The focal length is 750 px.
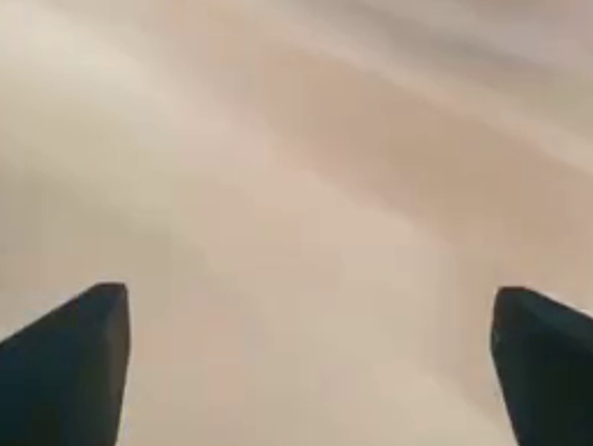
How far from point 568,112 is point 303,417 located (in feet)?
0.540

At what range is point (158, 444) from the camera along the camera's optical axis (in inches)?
13.63

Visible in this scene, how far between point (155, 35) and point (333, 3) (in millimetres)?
114

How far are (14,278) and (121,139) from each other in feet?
0.331

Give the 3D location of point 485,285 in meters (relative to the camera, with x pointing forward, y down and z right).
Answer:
(0.301, 0.024, 0.073)

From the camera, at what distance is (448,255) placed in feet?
1.021

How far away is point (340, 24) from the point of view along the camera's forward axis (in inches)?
14.57

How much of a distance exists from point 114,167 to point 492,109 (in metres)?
0.206

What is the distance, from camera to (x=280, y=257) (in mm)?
346

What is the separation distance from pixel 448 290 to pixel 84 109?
247mm

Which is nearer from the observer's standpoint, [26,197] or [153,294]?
[153,294]

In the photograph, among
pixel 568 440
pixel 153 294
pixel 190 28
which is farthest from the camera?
pixel 190 28

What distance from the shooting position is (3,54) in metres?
0.491

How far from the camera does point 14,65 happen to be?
48.2cm

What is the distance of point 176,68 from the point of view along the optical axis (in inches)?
16.24

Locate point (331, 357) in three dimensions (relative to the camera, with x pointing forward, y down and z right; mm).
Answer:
(321, 56, 14)

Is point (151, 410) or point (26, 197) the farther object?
point (26, 197)

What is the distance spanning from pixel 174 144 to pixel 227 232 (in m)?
0.065

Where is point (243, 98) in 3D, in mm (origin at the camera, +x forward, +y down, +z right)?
(384, -65, -28)

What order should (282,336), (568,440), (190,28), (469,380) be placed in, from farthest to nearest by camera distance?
1. (190,28)
2. (282,336)
3. (469,380)
4. (568,440)

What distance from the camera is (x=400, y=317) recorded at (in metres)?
0.312

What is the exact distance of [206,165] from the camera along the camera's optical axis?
0.382 meters
